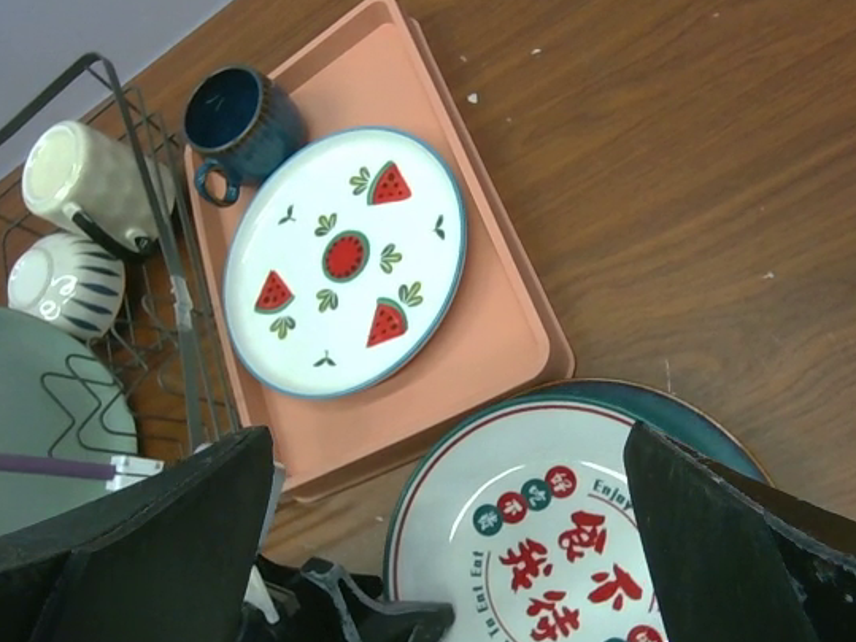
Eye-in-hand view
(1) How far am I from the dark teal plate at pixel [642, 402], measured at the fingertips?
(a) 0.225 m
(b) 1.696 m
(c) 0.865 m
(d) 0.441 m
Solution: (a)
